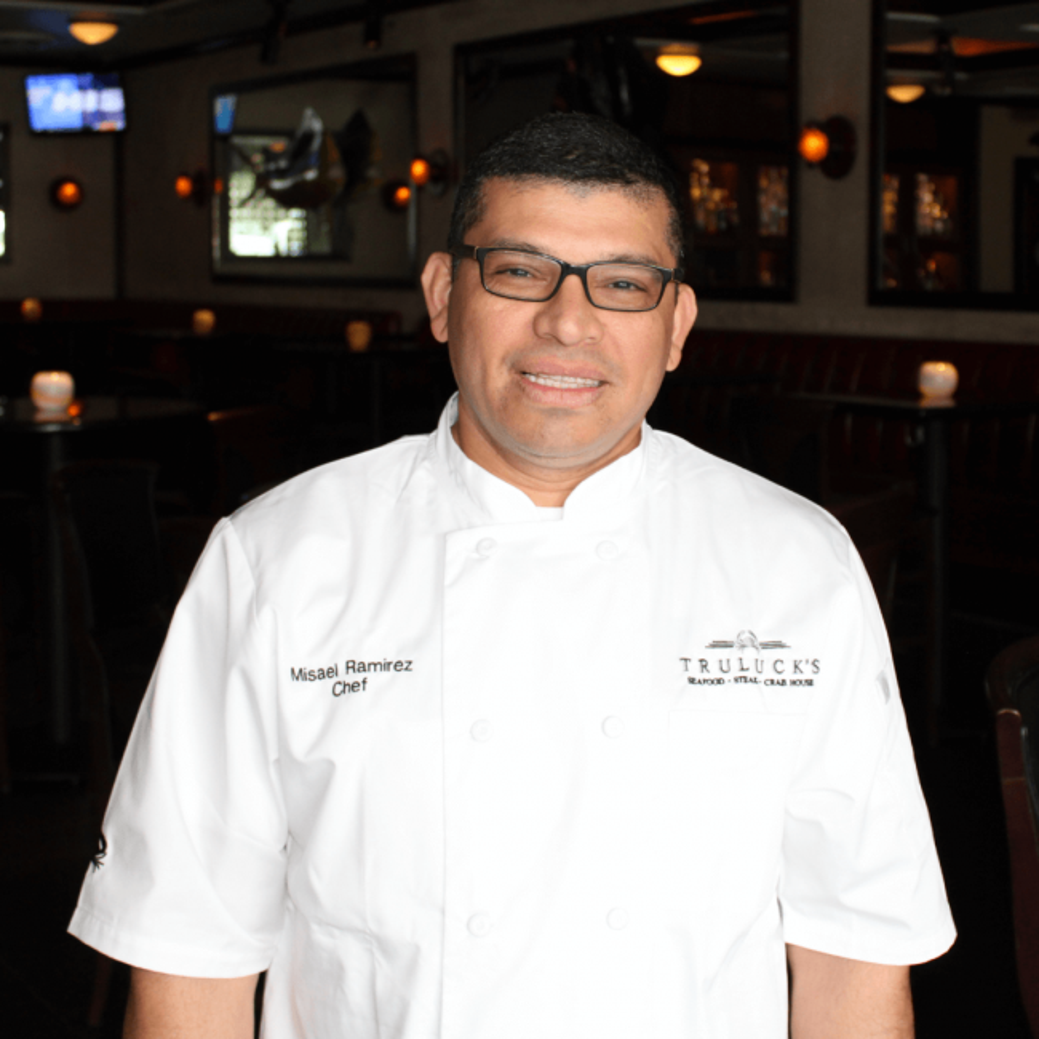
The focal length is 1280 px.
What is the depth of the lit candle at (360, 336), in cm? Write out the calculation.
Endpoints: (358, 319), (358, 353)
True size ~ 17.5 cm
Size in pixels = 353 - 319 = 34 px
Depth = focal length * true size / size in pixels = 1280 * 17.5 / 34 = 658.8 cm
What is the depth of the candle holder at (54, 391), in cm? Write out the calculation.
Endpoints: (29, 391), (74, 391)
True size ~ 13.7 cm
Size in pixels = 74 - 29 = 45 px
Depth = focal length * true size / size in pixels = 1280 * 13.7 / 45 = 389.7 cm
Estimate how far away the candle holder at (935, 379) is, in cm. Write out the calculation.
Endpoints: (937, 361), (937, 401)
True size ~ 13.9 cm
Size in pixels = 401 - 361 = 40 px
Depth = focal length * true size / size in pixels = 1280 * 13.9 / 40 = 444.8 cm
